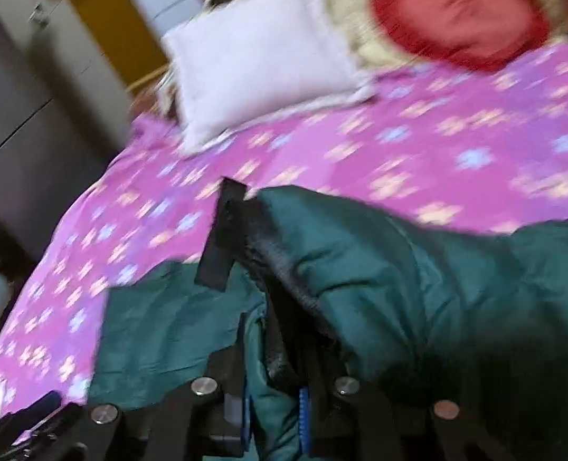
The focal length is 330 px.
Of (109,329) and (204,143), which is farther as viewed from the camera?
(204,143)

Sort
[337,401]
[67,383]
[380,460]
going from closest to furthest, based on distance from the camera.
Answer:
[380,460] < [337,401] < [67,383]

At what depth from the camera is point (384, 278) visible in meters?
0.11

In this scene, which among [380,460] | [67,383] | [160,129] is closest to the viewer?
[380,460]

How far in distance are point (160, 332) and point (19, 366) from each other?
41.9cm

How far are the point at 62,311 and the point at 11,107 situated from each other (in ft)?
3.49

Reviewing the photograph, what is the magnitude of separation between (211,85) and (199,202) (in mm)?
299

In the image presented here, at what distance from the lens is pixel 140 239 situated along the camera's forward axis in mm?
513

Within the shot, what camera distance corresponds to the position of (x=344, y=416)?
65 mm

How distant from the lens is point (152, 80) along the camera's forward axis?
1153 mm

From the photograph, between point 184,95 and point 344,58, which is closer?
point 344,58

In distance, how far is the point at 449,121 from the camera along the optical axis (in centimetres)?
41.2

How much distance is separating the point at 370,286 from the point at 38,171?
4.798 ft

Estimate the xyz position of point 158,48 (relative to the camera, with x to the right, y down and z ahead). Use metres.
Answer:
(-0.474, -0.706, 1.036)

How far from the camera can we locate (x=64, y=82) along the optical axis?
4.350ft

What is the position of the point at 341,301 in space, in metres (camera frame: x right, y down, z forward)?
(0.019, 0.023, 0.102)

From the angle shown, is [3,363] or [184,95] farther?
[184,95]

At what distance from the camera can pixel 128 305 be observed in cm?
31.8

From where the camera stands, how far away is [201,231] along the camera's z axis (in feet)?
1.48

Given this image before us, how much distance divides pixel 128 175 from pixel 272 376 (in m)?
0.76

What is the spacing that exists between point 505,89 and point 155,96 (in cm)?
91.0

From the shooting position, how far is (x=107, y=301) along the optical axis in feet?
1.08

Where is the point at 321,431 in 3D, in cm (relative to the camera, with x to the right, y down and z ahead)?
(0.9, 4.4, 6.2)
